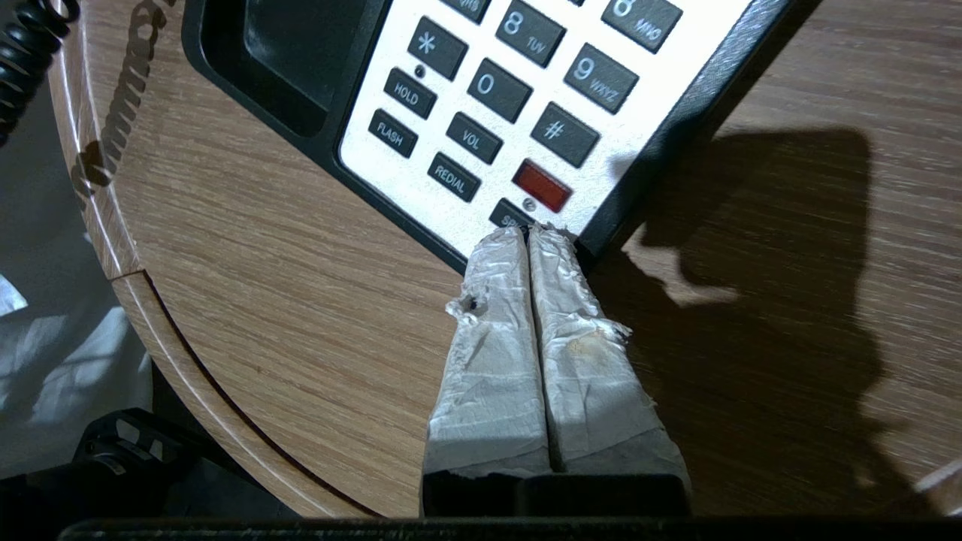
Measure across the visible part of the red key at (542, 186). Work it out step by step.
Actual size: about 1.4 cm
Edges: (519, 169), (565, 203)
Apparent size = sqrt((565 - 519)^2 + (203 - 169)^2) = 57 px
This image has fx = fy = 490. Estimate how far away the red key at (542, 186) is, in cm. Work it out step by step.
Distance = focal length * actual size / apparent size = 490 * 1.4 / 57 = 12.0 cm
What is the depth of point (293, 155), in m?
0.178
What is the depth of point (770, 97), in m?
0.125
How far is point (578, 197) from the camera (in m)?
0.116
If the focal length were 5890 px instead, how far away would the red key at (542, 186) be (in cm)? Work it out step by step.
Distance = focal length * actual size / apparent size = 5890 * 1.4 / 57 = 144.7 cm
